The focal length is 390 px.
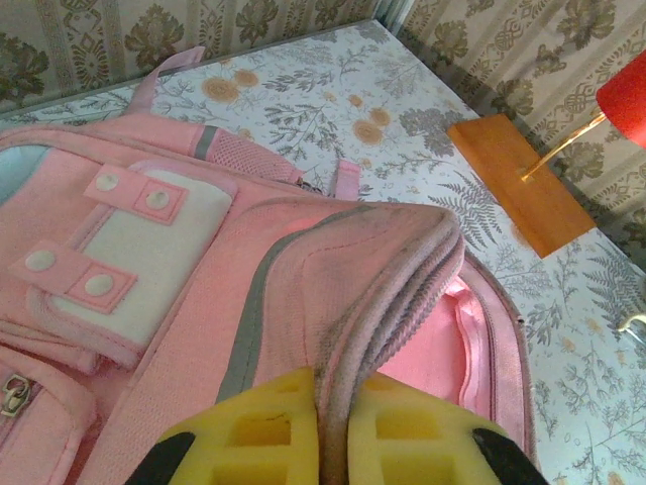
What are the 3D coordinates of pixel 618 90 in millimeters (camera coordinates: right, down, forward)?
(249, -130, 332)

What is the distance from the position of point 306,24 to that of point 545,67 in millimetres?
355

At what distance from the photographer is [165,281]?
0.21m

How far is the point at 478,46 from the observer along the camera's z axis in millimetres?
621

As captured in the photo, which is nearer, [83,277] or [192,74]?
[83,277]

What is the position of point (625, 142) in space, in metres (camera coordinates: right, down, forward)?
(0.419, -0.140, 0.546)

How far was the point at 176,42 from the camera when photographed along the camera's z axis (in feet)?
1.43

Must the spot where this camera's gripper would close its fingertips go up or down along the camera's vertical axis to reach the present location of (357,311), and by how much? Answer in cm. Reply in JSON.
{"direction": "up", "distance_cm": 2.1}

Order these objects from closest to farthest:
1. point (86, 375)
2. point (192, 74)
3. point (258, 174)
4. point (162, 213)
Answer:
point (86, 375) < point (162, 213) < point (258, 174) < point (192, 74)

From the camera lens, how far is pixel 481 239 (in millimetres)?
467

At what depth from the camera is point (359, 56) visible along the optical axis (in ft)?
1.87

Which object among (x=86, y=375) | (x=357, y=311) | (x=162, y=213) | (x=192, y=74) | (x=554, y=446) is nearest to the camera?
(x=357, y=311)

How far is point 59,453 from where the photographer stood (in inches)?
6.34

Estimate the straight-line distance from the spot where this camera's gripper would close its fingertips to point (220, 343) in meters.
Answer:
0.12

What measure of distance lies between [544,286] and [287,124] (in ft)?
1.17

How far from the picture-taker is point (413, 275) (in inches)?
3.34

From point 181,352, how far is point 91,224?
3.59 inches

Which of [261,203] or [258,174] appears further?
[258,174]

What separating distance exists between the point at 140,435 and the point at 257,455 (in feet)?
0.47

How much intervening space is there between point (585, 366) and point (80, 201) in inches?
19.59

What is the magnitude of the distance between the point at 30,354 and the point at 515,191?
52.3 cm

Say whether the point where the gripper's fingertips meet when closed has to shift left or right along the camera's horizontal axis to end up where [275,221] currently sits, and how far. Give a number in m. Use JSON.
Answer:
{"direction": "left", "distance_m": 0.033}

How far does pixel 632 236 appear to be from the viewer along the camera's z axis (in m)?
0.60

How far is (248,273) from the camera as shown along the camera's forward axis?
21.8cm

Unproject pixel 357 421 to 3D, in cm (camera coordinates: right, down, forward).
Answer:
(0.5, 3.0, 6.7)

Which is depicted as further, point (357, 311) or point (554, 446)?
point (554, 446)

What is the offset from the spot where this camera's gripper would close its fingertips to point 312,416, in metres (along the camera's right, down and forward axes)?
(-0.004, -0.004, -0.025)
